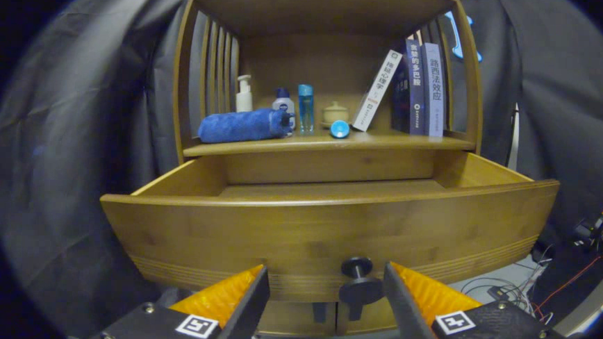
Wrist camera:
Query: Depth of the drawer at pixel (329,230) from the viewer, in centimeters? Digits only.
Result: 16.4
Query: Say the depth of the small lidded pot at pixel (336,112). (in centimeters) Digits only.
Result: 56.7
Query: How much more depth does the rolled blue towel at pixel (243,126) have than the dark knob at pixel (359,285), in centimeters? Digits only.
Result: 26.4
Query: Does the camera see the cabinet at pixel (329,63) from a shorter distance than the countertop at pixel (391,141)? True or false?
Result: false
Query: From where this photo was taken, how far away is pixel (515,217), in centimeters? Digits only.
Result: 15.6
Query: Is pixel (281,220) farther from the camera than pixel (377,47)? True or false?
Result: false
